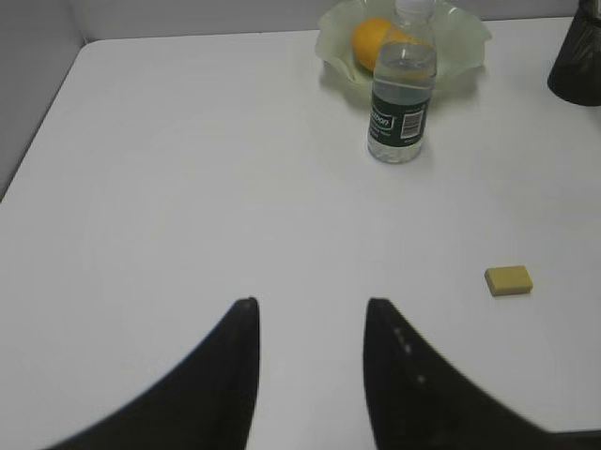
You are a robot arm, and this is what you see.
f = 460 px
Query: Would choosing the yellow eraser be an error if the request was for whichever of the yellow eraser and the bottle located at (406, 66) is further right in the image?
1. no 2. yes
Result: 1. no
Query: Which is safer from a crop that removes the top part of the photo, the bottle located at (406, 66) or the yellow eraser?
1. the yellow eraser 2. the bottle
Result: 1. the yellow eraser
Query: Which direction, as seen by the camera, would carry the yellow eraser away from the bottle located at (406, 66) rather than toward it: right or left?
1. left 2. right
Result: 2. right
